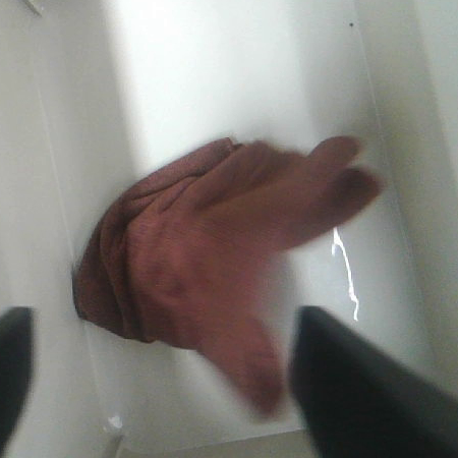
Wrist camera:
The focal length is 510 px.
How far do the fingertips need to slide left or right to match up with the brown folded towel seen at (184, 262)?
Right by 1.7 centimetres.
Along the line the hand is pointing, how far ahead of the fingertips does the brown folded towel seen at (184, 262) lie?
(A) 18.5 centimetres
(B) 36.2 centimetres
A
